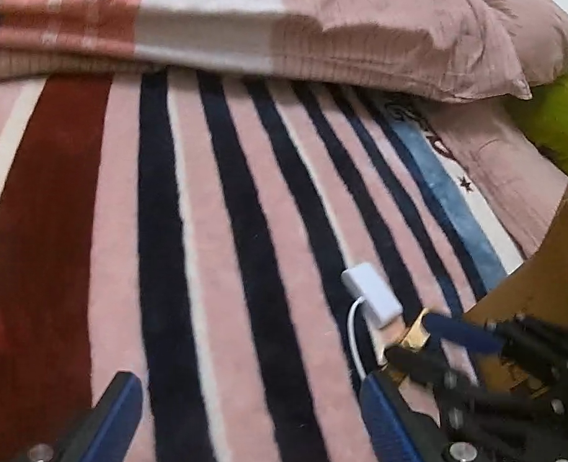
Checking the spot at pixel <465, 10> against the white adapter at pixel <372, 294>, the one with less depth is the white adapter at pixel <372, 294>.
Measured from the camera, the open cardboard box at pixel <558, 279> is 23.9 cm away.
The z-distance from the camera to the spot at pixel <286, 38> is 42.4 cm.
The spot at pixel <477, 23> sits 49.8 cm from the camera.
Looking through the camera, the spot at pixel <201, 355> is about 21.3 cm away.
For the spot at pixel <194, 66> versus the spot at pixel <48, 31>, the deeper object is the spot at pixel <194, 66>.
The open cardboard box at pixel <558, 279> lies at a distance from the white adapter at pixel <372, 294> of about 15.6 cm.
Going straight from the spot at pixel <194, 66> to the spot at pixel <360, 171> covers 22.8 cm.
